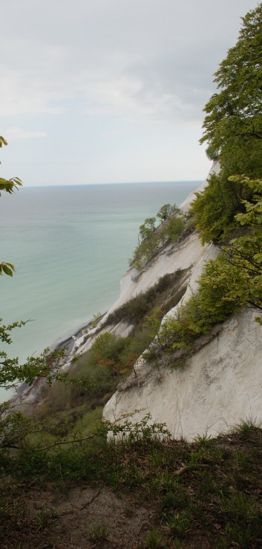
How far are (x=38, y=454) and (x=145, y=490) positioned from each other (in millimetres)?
2445

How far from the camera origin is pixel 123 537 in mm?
4863

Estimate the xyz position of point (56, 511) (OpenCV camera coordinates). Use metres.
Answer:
(-1.32, 4.18, 5.40)

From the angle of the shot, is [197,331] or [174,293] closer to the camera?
[197,331]

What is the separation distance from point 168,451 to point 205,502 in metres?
1.60

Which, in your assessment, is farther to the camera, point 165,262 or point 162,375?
point 165,262

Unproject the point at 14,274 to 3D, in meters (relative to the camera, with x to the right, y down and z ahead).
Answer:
(-25.28, 0.08, 66.38)

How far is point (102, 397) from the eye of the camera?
20.8 metres

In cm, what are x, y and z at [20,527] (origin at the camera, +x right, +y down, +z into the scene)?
(-177, 406, 491)

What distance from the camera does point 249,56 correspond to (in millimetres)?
12758

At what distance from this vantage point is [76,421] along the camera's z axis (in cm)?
1891

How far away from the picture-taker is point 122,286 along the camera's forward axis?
133 ft

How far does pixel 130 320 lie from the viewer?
27.3m

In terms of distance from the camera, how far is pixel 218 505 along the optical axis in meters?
5.12

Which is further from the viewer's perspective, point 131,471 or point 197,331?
point 197,331

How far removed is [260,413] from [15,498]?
23.0 feet

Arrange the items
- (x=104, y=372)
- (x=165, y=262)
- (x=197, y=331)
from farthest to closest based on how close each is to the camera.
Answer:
(x=165, y=262)
(x=104, y=372)
(x=197, y=331)

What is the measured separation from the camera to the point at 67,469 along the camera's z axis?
645cm

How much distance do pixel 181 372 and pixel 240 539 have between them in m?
9.71

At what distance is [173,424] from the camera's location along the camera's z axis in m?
12.8

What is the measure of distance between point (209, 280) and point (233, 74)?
37.4ft

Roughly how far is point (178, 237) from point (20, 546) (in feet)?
95.3

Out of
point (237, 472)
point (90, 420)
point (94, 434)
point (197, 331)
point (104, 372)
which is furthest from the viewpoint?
point (104, 372)
